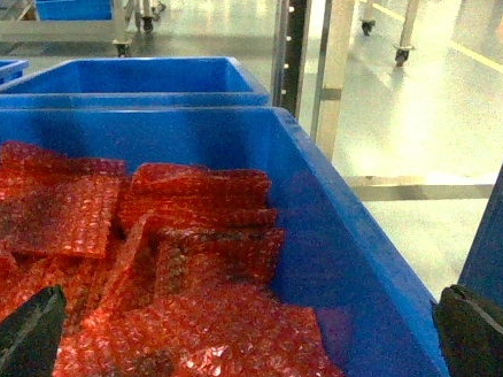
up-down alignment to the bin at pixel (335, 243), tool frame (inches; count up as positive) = -3.4
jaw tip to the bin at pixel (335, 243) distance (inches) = 7.0
